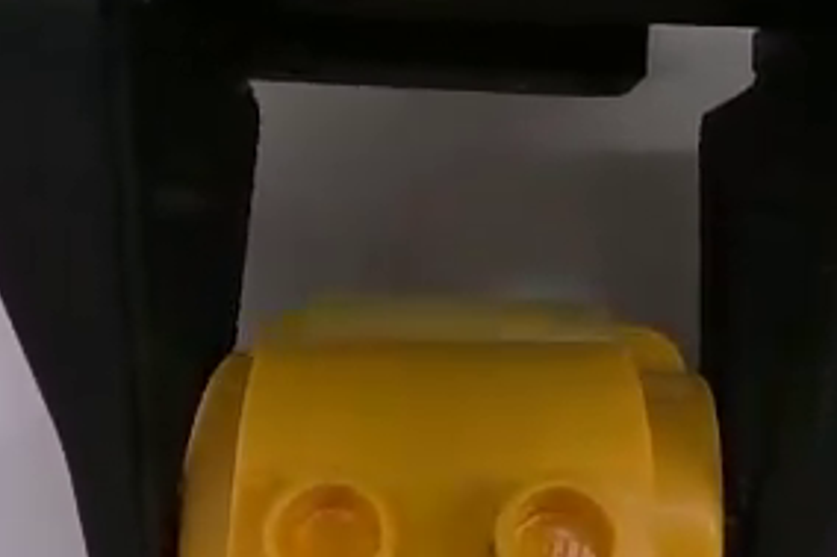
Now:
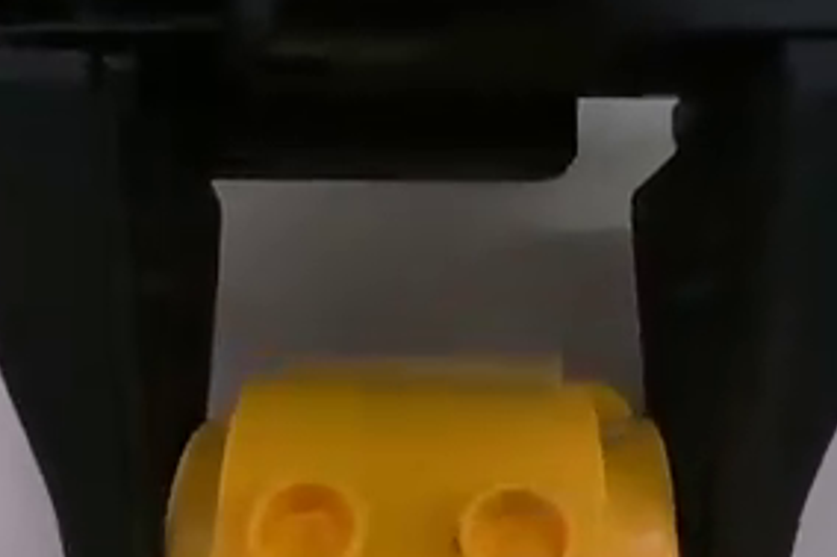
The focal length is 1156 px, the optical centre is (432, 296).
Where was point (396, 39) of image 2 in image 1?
moved
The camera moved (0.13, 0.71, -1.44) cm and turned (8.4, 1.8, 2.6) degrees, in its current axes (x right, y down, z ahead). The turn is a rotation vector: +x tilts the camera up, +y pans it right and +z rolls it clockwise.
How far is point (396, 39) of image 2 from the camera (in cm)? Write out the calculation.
Match in image 1: it moved, so can't triangulate
Depth ≈ 10.7 cm
